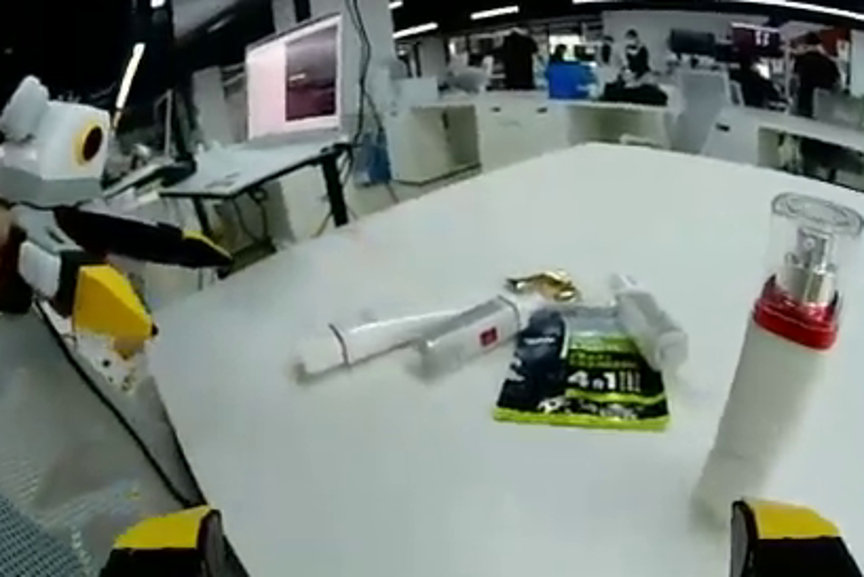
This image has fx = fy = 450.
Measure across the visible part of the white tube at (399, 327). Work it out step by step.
Actual span ≈ 14.3 cm
Edges: (298, 356), (457, 312)
Apparent span = sqrt((457 - 298)^2 + (356 - 312)^2) = 165 px
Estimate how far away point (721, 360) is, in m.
0.316
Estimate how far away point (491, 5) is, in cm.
486.5
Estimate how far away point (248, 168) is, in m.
0.662
